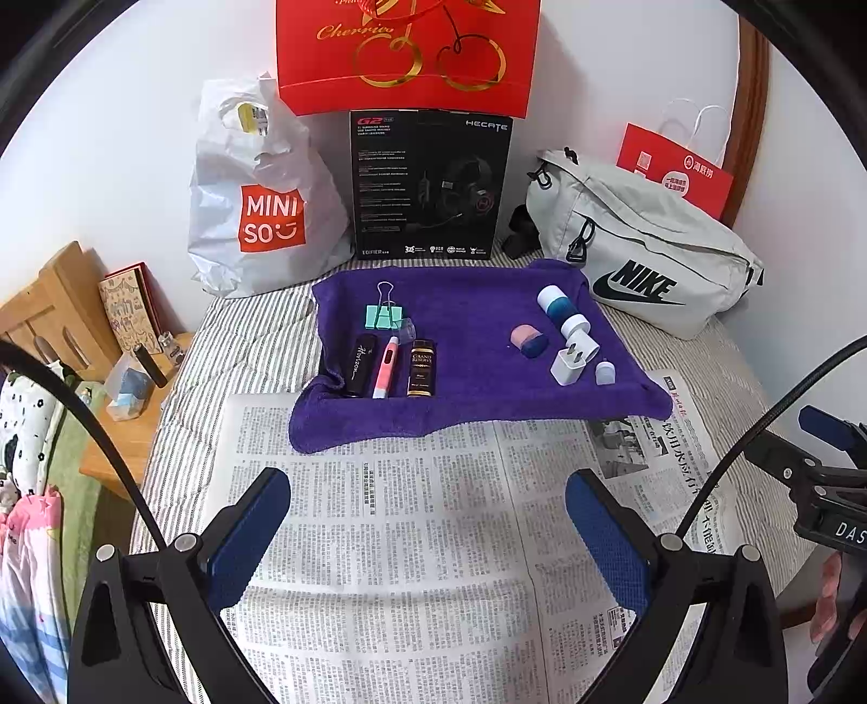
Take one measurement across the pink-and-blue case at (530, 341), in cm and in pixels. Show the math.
Real size ≈ 4.1 cm
Edge pixels: (515, 327), (541, 352)
Size in the image = sqrt((541 - 515)^2 + (352 - 327)^2) = 36 px
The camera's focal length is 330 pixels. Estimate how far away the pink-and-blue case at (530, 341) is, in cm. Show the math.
Distance = focal length * real size / size in the image = 330 * 4.1 / 36 = 37.6 cm
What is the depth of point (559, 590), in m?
0.207
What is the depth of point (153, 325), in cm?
55.7
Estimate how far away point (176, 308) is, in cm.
59.7
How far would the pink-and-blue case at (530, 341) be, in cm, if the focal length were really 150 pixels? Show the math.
Distance = focal length * real size / size in the image = 150 * 4.1 / 36 = 17.1 cm
